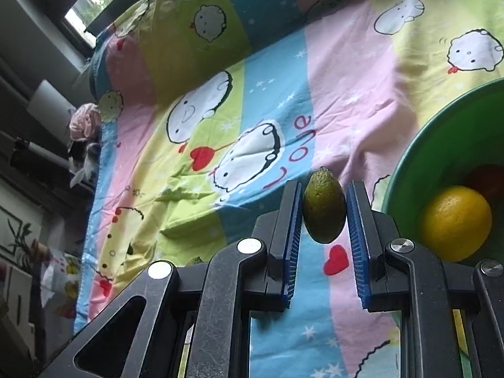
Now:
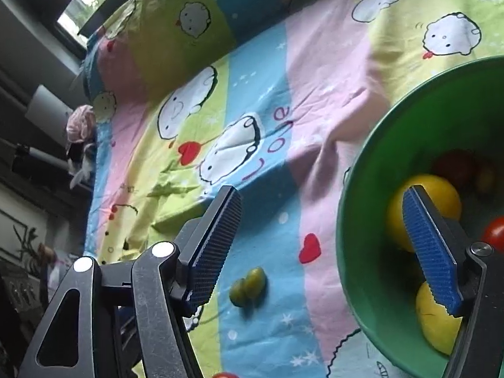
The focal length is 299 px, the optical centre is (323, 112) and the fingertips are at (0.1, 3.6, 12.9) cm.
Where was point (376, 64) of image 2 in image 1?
[402, 77]
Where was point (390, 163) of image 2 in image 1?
[425, 175]
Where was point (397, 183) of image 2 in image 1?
[428, 194]
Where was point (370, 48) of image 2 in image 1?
[396, 60]
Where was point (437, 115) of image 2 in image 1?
[469, 129]
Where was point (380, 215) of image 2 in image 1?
[414, 226]
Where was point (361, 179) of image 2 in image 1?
[399, 192]
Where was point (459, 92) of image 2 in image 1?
[492, 108]
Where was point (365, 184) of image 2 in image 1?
[402, 197]
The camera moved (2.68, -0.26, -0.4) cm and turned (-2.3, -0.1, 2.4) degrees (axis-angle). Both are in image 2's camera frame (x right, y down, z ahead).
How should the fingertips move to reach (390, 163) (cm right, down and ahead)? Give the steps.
In image 1: (425, 175)
Lens distortion: too large to triangulate
Depth ≈ 20.6 cm
Right of the camera = (x - centre x) * depth / focal length = (390 - 323) * 20.6 / 299 = 4.6 cm
Down from the camera = (y - centre y) * depth / focal length = (163 - 112) * 20.6 / 299 = 3.5 cm
Offset = (right, down, depth) - fingertips = (4.6, 3.5, 20.6) - (0.1, 3.6, 12.9) = (4.5, -0.1, 7.7) cm
Would the fingertips close on that exact spot? no
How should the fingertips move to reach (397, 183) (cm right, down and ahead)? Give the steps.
In image 1: (428, 194)
Lens distortion: too large to triangulate
Depth ≈ 21.2 cm
Right of the camera ≈ 5.4 cm
Down from the camera ≈ 5.2 cm
Offset = (right, down, depth) - fingertips = (5.4, 5.2, 21.2) - (0.1, 3.6, 12.9) = (5.3, 1.6, 8.3) cm
Would the fingertips close on that exact spot? no
